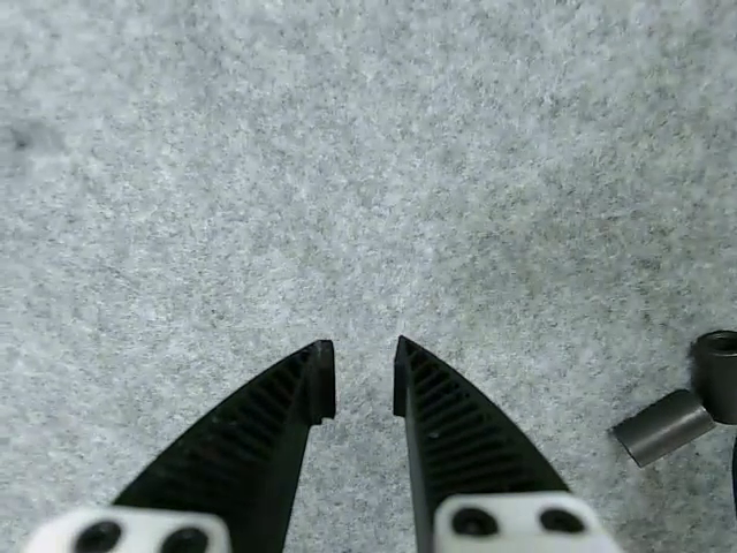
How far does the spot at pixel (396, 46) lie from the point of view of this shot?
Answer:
Around 0.172 m.
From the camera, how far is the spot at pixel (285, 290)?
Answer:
Around 0.200 m.
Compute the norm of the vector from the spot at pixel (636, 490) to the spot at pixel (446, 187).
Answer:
Around 0.169 m.
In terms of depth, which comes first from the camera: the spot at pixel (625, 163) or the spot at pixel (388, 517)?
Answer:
The spot at pixel (625, 163).
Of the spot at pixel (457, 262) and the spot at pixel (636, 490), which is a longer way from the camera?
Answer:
The spot at pixel (636, 490).
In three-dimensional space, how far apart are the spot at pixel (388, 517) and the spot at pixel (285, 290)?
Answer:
Around 0.114 m.
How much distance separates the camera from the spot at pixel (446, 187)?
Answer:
Around 0.188 m.
